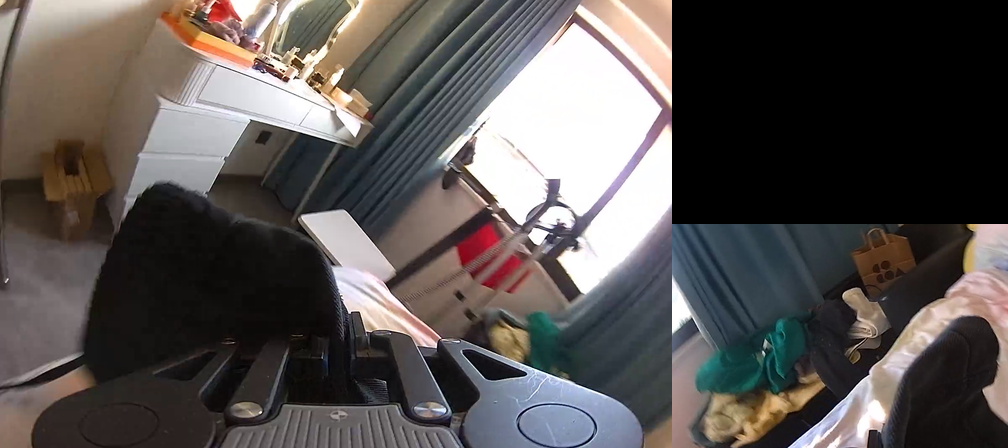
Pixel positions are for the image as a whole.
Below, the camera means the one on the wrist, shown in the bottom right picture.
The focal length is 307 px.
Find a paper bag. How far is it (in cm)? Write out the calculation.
Pixel: (883, 263)
Opposite edges: (858, 274), (906, 237)
Size in pixels = sqrt((906 - 858)^2 + (274 - 237)^2) = 61 px
Actual size: about 30.9 cm
Distance = focal length * actual size / size in pixels = 307 * 30.9 / 61 = 155.5 cm
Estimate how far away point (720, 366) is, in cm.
123.7
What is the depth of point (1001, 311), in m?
0.543
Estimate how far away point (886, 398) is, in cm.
48.6
